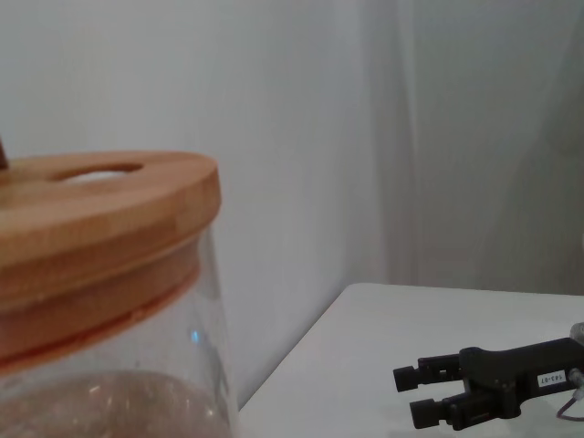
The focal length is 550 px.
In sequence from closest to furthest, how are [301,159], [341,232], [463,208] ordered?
[301,159] < [341,232] < [463,208]

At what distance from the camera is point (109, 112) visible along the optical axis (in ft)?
1.32

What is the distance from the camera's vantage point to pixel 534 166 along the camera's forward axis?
3.739 ft

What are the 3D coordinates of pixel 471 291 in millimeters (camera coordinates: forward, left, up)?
(771, -255, -97)

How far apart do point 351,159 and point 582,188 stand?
1.803 feet

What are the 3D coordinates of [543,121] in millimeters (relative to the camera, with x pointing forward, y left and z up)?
(1107, -507, 196)

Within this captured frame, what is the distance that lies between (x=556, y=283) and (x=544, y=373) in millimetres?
946

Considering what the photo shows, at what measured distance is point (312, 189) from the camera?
2.437 feet

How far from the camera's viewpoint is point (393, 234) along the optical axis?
110.5 centimetres

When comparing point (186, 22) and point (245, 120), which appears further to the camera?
point (245, 120)

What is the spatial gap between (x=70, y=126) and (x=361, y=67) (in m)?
0.62

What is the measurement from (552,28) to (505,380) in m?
0.89

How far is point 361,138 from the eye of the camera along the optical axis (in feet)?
2.99

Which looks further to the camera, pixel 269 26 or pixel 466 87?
pixel 466 87

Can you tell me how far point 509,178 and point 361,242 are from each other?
42.6 cm

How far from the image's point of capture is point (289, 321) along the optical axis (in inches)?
27.08

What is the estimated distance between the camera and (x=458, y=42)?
108.4 cm

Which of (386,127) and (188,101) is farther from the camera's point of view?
(386,127)

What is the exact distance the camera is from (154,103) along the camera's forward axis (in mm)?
447

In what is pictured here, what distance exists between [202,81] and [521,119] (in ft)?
2.69

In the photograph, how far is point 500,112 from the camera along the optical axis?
1.12m

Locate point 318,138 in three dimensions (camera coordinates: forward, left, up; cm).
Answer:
(75.2, -4.3, 11.2)

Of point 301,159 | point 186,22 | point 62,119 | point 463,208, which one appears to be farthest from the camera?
point 463,208
